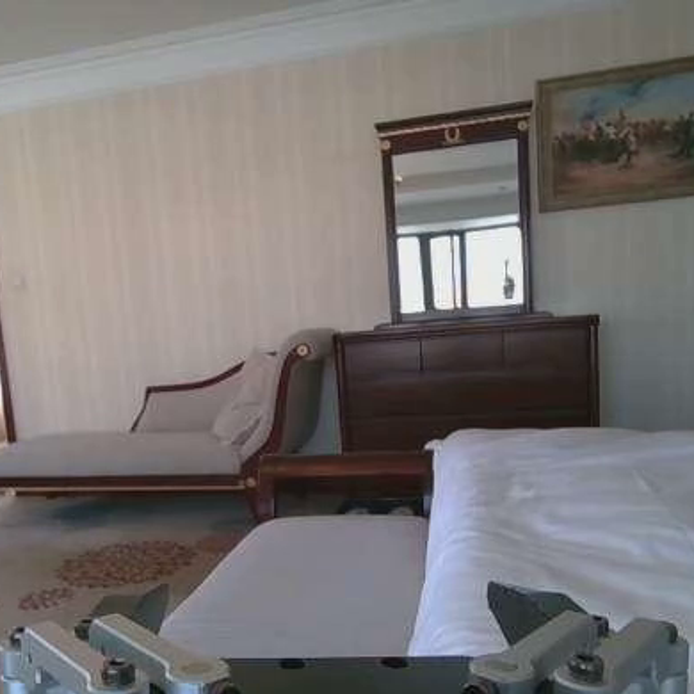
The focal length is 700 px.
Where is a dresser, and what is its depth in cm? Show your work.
Position in the image: (420, 381)
Edges: (341, 393), (596, 371)
Apparent size = √((596 − 341)² + (393 − 371)²) = 256 px
Actual size ≈ 112.7 cm
Depth = focal length × actual size ÷ apparent size = 700 × 112.7 ÷ 256 = 308.2 cm
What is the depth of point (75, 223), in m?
4.015
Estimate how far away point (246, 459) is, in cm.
321.2
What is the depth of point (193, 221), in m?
3.845
